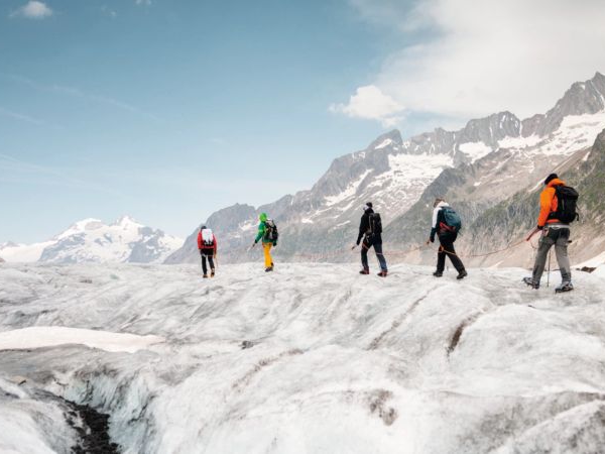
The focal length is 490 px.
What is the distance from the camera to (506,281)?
17597 millimetres

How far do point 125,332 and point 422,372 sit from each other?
1542cm

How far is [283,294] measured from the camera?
2117 centimetres

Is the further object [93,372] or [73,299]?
[73,299]

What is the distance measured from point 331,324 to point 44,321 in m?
15.5

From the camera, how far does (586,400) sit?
6740 millimetres

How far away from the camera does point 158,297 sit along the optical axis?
80.2 ft

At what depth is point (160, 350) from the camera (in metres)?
15.7

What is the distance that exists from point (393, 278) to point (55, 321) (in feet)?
53.2

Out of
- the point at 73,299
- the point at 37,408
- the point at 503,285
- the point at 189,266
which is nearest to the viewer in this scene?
the point at 37,408

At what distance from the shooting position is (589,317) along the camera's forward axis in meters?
11.1

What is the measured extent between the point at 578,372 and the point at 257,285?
16.4 m

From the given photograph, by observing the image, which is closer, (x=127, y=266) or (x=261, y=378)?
(x=261, y=378)

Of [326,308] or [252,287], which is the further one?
[252,287]

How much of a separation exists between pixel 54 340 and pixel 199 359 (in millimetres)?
9224

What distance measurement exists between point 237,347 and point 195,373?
469 cm

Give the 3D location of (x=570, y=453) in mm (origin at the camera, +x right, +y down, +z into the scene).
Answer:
(3477, 2944, 6145)

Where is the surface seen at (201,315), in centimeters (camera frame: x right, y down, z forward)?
(-431, 379, 2112)

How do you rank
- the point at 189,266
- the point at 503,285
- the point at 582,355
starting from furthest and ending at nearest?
1. the point at 189,266
2. the point at 503,285
3. the point at 582,355

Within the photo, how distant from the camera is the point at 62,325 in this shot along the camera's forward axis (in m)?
23.6

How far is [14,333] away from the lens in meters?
20.0

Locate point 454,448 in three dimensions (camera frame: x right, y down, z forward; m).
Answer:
(2.19, 3.19, 6.90)

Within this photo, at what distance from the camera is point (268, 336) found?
17.4 meters
